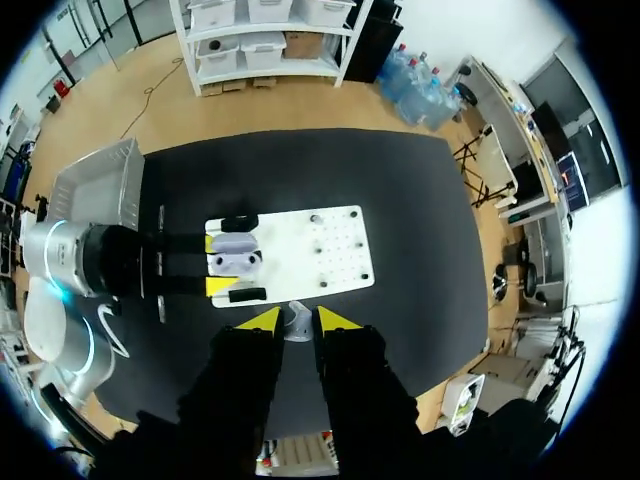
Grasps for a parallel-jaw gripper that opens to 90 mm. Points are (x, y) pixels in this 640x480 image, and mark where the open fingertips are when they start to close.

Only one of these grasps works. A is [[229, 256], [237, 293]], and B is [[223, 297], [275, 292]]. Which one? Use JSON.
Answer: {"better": "B", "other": "finger_hits_object"}

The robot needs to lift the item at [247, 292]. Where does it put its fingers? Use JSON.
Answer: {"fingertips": [[247, 281], [250, 306]]}

